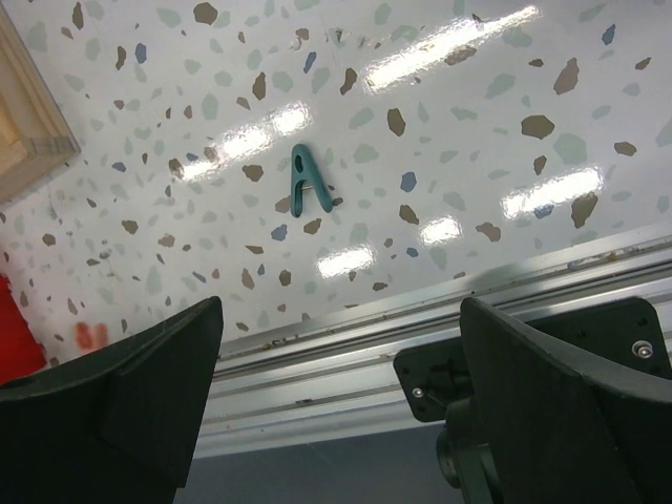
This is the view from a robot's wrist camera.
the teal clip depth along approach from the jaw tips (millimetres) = 181
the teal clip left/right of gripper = left
